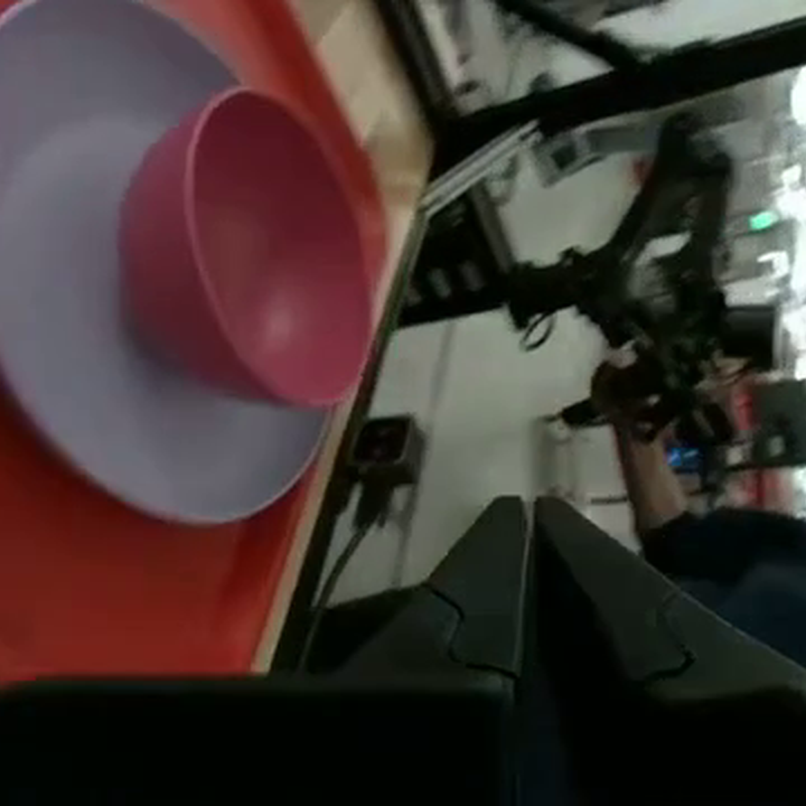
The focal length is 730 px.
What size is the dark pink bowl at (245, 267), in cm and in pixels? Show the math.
Real span ≈ 13.7 cm
Edge pixels: (231, 90), (256, 396)
Span in pixels = sqrt((256 - 231)^2 + (396 - 90)^2) = 307 px
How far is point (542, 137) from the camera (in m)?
0.785
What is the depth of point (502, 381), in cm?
358.0
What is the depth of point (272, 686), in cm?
3.6
